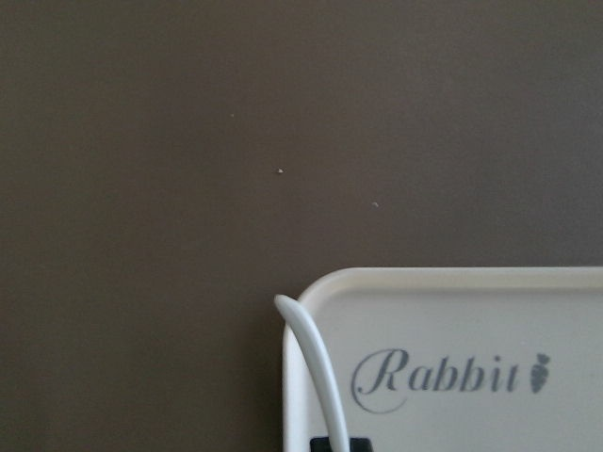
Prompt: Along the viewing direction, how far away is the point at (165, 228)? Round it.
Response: 0.23 meters

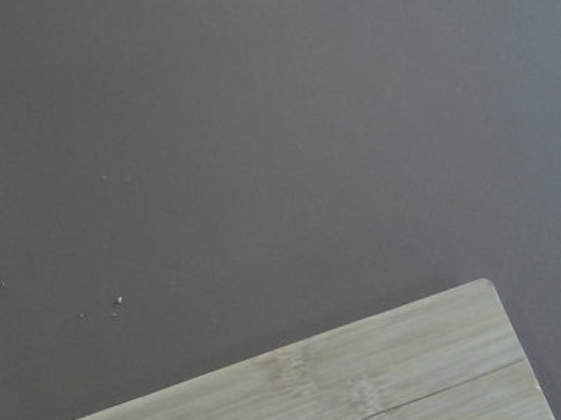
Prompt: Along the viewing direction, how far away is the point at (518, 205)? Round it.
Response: 0.29 meters

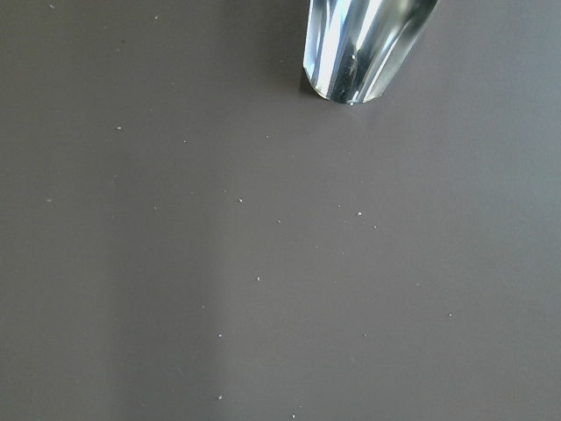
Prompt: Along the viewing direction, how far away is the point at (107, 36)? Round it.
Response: 0.33 meters

